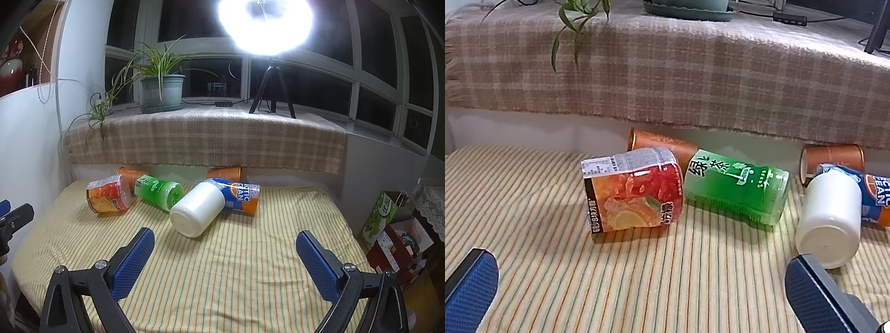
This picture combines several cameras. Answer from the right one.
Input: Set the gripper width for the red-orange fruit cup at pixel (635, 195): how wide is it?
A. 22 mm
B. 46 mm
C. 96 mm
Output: C
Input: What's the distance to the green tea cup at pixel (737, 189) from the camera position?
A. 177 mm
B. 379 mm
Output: B
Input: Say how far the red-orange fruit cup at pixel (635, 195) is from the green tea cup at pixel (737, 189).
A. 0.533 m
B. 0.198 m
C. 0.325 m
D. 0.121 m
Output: D
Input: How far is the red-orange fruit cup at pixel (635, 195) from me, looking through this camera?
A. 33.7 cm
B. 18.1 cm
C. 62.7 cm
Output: A
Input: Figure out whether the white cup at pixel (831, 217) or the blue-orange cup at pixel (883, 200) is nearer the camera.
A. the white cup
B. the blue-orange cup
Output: A
